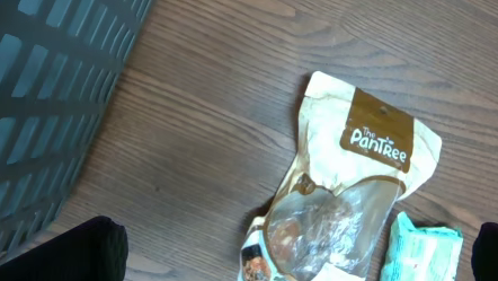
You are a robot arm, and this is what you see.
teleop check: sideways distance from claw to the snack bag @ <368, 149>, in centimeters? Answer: right: 6.5 centimeters
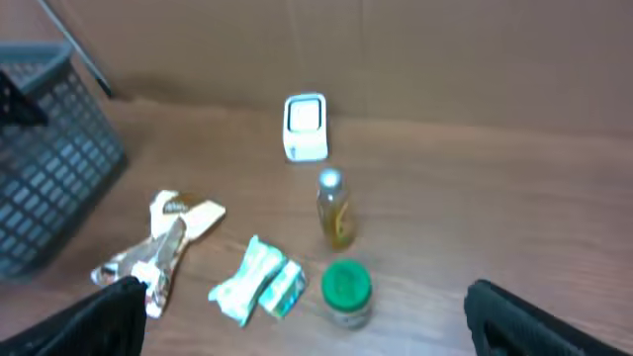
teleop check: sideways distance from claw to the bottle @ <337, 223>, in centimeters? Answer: right: 3.3 centimeters
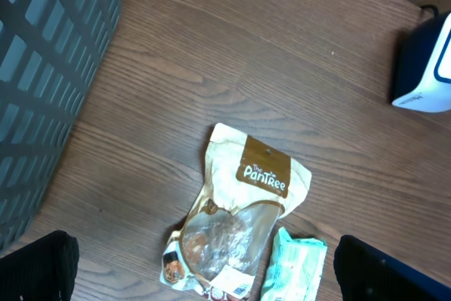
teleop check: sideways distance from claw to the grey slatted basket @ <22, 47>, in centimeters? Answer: left: 11.1 centimeters
